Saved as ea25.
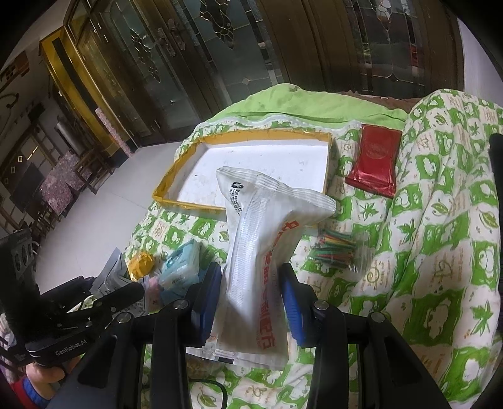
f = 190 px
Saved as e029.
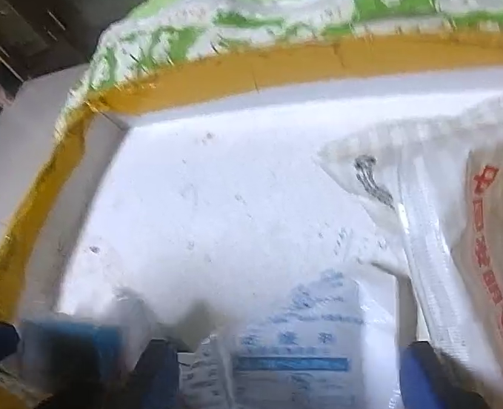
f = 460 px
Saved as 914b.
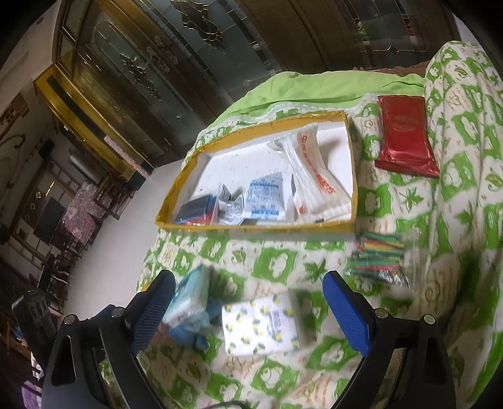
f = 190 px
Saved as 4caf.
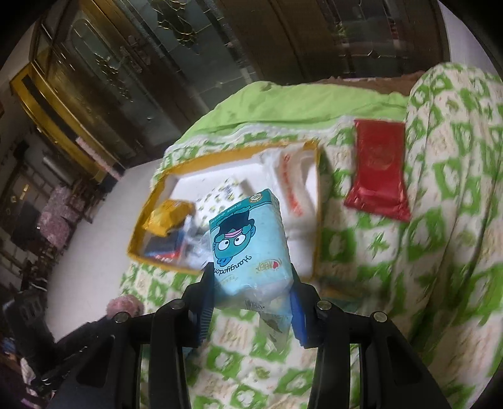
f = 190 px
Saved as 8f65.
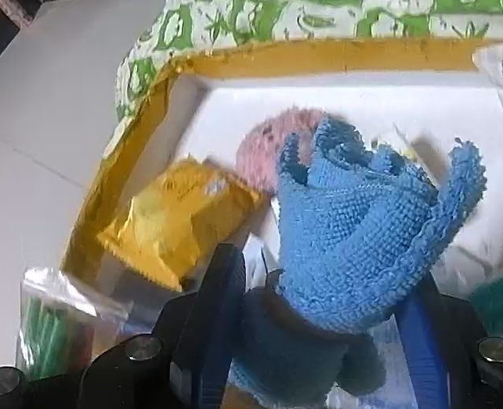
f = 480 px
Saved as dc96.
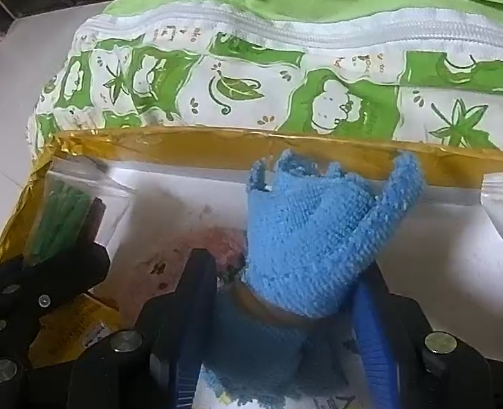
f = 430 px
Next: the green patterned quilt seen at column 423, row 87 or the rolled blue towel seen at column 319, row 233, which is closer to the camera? the rolled blue towel
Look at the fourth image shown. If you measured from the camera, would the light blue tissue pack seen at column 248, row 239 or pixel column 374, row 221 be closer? the light blue tissue pack seen at column 248, row 239
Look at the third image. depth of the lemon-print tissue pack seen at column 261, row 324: 5.8 inches
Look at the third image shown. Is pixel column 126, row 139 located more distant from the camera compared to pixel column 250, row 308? yes
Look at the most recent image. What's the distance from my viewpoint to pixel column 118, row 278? 7.5 inches
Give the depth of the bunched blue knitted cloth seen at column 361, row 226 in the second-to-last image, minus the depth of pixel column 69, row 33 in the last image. -57.0 inches
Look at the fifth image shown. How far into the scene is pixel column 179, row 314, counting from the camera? 3.8 inches
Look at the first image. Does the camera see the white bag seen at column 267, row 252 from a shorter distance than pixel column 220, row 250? yes
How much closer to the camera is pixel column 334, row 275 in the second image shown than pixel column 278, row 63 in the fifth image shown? 5.1 inches
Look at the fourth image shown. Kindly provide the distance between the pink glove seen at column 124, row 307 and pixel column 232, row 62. 43.1 inches
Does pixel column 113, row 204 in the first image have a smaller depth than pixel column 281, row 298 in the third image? no
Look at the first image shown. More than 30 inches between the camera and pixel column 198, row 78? yes
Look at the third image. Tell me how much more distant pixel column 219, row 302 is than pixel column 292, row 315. 2.0 inches
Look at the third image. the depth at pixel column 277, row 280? 7.5 inches
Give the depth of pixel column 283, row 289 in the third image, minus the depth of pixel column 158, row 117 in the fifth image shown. -5.3 inches
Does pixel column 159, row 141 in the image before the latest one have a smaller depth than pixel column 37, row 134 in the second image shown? yes
